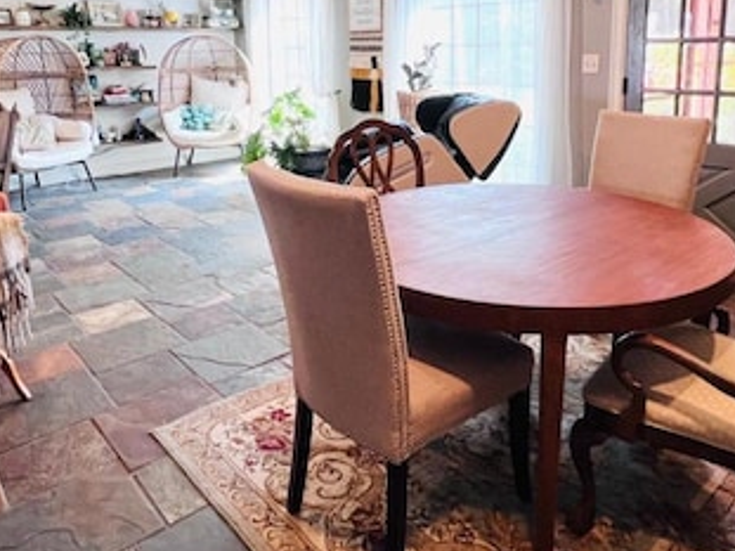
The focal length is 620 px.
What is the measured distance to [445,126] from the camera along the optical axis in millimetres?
3365

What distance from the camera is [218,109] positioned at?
632 centimetres

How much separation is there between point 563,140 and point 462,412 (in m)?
2.70

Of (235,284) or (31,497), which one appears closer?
(31,497)

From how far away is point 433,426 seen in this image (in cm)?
151

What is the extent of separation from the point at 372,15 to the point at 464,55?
106 cm

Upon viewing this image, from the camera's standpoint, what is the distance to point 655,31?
3.21m

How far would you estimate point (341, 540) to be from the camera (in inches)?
69.4

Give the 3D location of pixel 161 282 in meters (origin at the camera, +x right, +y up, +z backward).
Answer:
(-1.10, 0.00, -3.49)

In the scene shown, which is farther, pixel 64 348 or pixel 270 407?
pixel 64 348

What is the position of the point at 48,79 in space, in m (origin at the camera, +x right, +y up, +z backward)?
(-2.92, 1.85, -5.64)

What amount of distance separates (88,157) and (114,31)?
4.58ft

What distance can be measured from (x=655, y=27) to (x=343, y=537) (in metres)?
3.02

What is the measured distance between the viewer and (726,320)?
2000 mm

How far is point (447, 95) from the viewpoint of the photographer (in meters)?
3.63

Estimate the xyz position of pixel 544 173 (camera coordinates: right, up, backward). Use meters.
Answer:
(1.17, 0.69, -3.92)

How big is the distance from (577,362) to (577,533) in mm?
940

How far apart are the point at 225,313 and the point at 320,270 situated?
1.82 m

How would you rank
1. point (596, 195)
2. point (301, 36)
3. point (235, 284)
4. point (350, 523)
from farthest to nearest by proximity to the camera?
point (301, 36)
point (235, 284)
point (596, 195)
point (350, 523)

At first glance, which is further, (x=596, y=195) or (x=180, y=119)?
(x=180, y=119)

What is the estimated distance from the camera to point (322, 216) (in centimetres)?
127

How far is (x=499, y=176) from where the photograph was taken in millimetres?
4361

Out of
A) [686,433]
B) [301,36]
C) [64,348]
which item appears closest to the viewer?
[686,433]
